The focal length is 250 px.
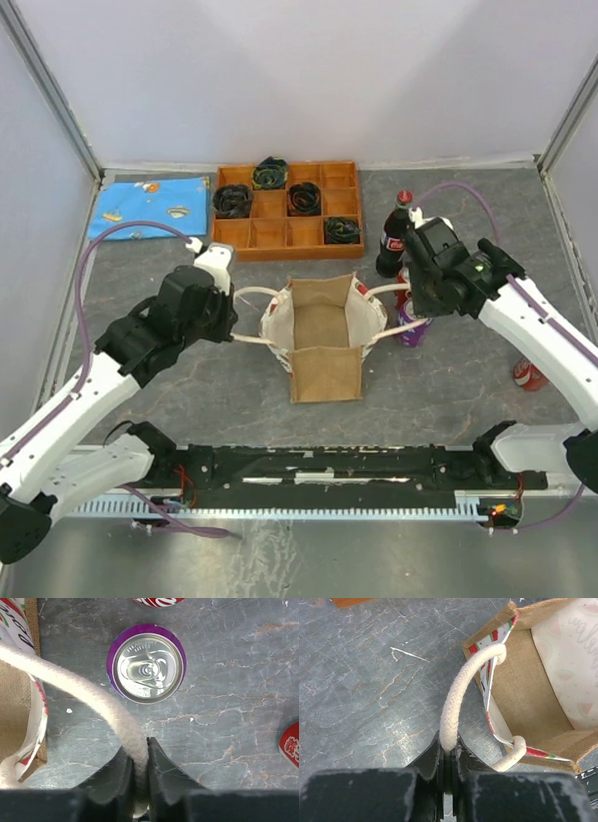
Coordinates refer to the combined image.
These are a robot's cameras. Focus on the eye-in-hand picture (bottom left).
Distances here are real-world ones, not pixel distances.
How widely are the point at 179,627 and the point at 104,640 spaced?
0.286 ft

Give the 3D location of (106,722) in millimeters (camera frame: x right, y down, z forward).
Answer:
(-56, 16, 325)

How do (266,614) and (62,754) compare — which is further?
(62,754)

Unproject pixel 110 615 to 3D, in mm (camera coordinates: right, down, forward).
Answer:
(-44, -106, 282)

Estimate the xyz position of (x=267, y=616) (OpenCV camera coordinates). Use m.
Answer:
(0.136, -0.108, 0.295)

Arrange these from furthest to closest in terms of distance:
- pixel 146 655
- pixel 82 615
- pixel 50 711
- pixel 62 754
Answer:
pixel 62 754, pixel 50 711, pixel 82 615, pixel 146 655

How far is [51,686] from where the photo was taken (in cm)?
30.3

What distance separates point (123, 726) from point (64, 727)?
0.765 feet

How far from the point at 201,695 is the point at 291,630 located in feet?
0.424

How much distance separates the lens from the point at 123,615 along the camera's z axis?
283 millimetres

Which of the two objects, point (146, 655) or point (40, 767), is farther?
point (40, 767)

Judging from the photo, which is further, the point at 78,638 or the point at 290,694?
the point at 290,694

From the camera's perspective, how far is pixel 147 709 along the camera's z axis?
0.323 metres

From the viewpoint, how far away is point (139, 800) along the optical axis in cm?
11.2

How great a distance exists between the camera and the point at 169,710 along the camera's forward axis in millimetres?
325

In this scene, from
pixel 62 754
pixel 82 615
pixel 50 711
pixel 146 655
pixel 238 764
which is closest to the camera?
pixel 146 655

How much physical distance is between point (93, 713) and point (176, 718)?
0.107 m

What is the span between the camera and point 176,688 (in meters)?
0.197

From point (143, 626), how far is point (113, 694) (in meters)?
0.136

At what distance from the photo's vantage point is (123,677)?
0.631ft

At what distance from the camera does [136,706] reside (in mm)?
320

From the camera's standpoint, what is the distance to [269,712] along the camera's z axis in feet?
1.105

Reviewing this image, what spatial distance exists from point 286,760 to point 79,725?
297 mm
